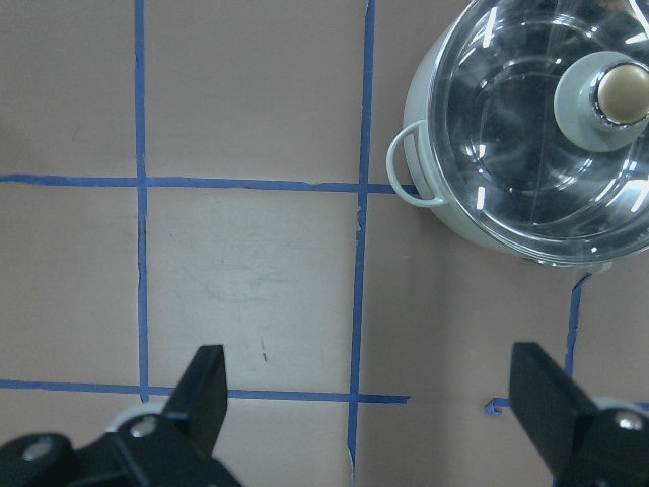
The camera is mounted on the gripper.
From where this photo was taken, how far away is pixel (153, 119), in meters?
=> Roughly 0.497 meters from the viewpoint.
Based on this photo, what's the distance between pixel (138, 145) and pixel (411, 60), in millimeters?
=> Best guess: 303 millimeters.
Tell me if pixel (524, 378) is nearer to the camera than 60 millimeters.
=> no
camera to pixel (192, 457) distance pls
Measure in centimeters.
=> That's 9.0 centimeters.
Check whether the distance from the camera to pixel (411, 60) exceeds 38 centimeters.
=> yes
